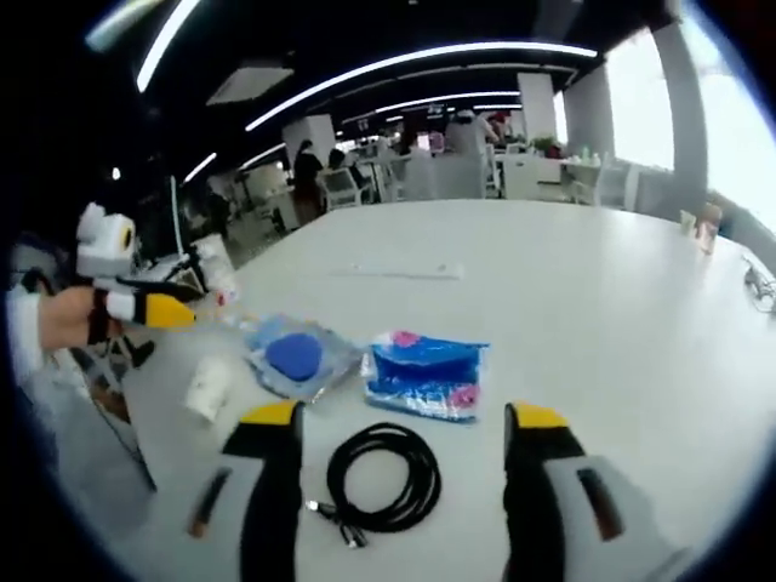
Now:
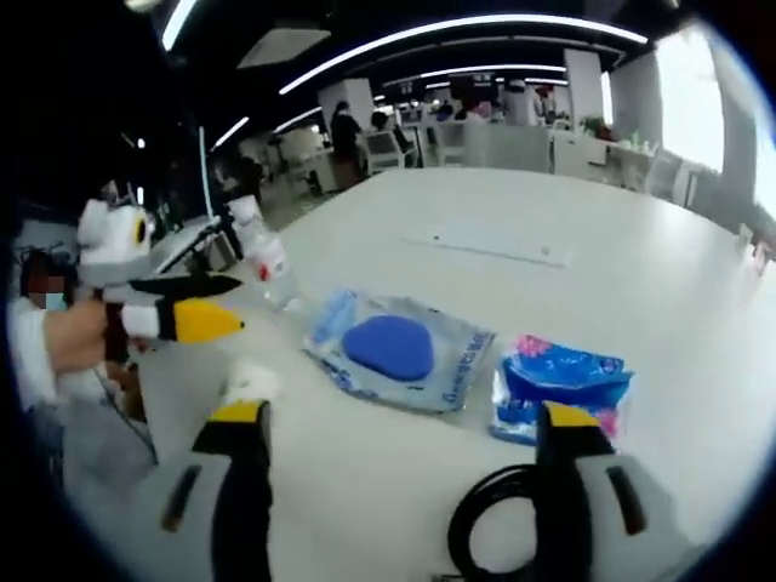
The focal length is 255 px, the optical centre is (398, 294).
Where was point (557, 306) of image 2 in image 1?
[439, 309]
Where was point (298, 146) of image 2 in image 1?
[263, 183]
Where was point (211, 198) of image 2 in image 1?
[181, 235]
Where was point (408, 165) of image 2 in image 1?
[364, 200]
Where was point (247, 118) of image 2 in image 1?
[215, 154]
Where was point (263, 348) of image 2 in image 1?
[221, 357]
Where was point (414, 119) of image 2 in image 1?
[370, 155]
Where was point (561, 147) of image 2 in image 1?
[511, 170]
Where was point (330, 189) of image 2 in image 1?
[292, 227]
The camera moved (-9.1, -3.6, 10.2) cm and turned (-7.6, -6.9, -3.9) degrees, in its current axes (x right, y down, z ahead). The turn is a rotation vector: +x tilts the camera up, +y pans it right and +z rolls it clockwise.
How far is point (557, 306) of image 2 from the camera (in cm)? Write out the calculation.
Match in image 1: (439, 309)
Lens distortion: too large to triangulate
Depth by eye ≈ 27.9 cm
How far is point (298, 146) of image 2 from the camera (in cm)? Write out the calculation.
Match in image 1: (263, 183)
Lens distortion: too large to triangulate
Depth by eye ≈ 457.9 cm
